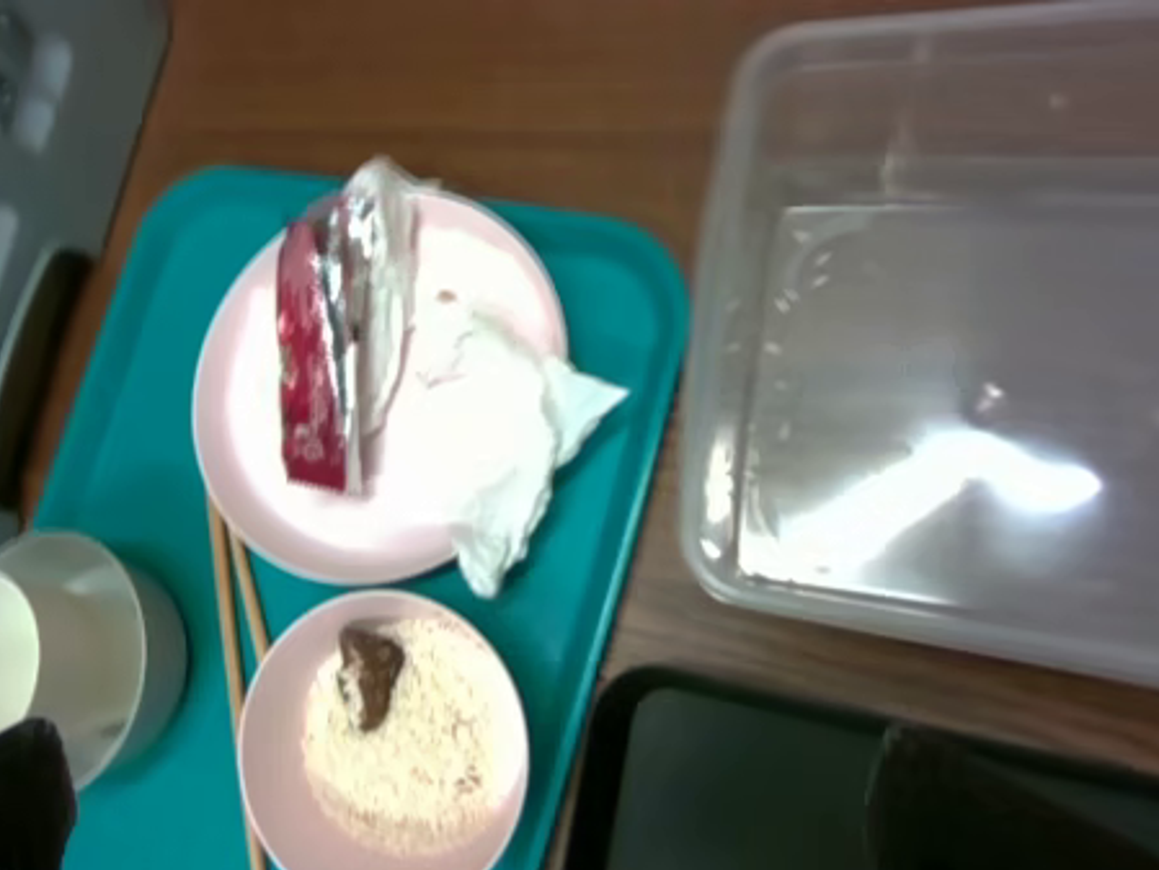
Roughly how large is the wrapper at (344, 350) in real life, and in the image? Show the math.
Real size ≈ 14.2 cm
Edges: (340, 491), (349, 179)
Size in pixels = √((349 − 340)² + (491 − 179)²) = 312 px
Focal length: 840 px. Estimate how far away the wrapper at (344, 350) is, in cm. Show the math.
Distance = focal length × real size / size in pixels = 840 × 14.2 / 312 = 38.2 cm
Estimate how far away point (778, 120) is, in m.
0.292
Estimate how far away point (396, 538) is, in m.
0.378
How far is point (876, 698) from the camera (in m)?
0.309
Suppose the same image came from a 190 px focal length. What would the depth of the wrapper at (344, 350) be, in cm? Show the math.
Distance = focal length × real size / size in pixels = 190 × 14.2 / 312 = 8.6 cm
